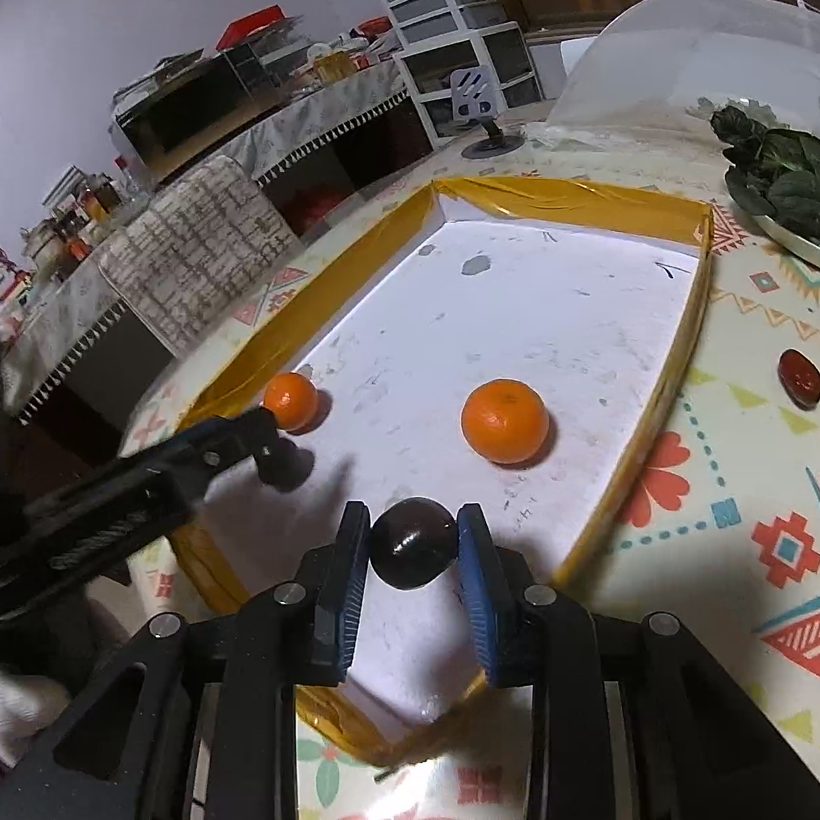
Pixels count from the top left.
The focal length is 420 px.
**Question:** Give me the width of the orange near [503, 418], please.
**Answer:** 0.036m.

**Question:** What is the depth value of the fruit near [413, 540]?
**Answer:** 0.113m.

